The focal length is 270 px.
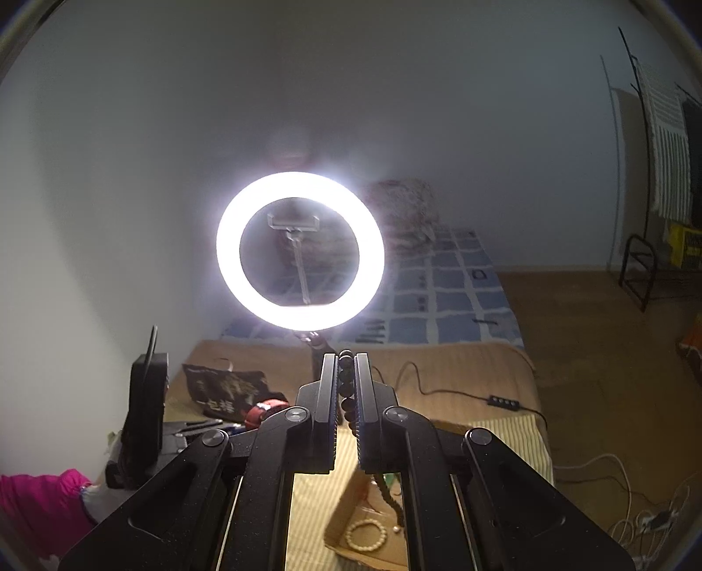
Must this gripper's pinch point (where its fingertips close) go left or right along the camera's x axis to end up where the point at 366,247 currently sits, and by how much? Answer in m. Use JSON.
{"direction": "right", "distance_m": 0.028}

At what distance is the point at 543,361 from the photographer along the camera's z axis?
87.1 cm

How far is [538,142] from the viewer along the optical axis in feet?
3.60

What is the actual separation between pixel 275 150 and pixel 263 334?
3.309ft

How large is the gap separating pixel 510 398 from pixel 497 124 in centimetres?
145.5

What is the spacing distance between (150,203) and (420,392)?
89.5 cm

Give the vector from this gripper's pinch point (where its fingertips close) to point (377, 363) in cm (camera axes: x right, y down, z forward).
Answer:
(7.7, 13.7, 51.5)

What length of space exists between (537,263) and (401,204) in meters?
1.12

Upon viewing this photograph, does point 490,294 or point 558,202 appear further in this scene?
point 558,202

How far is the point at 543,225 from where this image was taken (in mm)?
1325

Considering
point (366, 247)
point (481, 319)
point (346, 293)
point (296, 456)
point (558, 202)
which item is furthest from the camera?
point (558, 202)

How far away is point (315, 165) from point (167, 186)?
994mm

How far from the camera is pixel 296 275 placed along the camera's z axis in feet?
4.17

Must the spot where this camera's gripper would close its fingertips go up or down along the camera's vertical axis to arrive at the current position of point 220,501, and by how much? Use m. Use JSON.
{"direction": "down", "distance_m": 0.017}

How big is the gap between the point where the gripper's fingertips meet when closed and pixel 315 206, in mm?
272

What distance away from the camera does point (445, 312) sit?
792 mm

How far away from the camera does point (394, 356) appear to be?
25.71 inches

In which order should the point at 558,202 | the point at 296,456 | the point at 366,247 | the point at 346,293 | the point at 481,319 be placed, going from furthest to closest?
1. the point at 558,202
2. the point at 481,319
3. the point at 346,293
4. the point at 366,247
5. the point at 296,456

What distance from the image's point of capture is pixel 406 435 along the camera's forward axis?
0.07 m

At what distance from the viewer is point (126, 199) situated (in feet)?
1.78

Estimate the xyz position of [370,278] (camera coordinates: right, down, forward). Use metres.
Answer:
(0.037, -0.020, 0.401)

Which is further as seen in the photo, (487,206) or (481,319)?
(487,206)

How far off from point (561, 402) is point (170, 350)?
4.389 feet

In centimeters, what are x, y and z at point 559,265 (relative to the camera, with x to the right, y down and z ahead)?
(144.3, -18.3, 139.7)

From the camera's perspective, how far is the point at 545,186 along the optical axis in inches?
47.68

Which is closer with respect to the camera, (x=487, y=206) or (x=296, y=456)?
(x=296, y=456)

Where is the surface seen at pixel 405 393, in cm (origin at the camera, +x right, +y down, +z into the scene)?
(12.8, 21.7, 54.2)
